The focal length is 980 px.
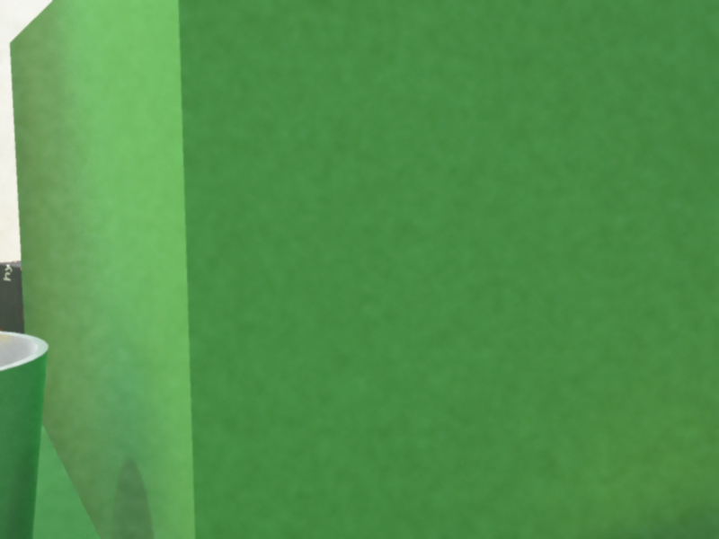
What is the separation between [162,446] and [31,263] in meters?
0.312

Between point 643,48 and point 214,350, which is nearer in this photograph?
point 214,350

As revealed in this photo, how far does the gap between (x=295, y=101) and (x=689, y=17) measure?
134 mm

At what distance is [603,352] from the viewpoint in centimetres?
30.4

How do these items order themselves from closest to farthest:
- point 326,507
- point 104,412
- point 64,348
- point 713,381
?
point 326,507 → point 713,381 → point 104,412 → point 64,348

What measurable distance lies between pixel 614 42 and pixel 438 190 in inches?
2.91

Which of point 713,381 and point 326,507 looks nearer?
point 326,507

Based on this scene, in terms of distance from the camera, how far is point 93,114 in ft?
1.151

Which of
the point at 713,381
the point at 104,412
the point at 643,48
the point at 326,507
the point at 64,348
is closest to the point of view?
the point at 326,507

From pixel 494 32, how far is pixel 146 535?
0.615 feet

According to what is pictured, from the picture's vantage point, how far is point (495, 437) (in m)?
0.290

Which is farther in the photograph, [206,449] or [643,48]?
[643,48]

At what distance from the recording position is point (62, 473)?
473 mm

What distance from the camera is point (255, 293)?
254 millimetres

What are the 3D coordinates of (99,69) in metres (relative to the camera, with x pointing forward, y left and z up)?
(0.335, 0.089, 0.068)

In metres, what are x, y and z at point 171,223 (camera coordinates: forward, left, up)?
(0.257, 0.049, 0.012)

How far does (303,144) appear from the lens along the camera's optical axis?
25.4 centimetres

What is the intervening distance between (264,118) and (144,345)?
0.288 feet

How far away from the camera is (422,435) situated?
280 millimetres

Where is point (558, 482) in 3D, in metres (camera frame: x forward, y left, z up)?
(0.302, -0.062, -0.066)

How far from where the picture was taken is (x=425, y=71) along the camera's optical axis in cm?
26.7

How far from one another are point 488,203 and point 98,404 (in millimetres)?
184

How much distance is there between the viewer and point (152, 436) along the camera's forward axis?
29.4 centimetres
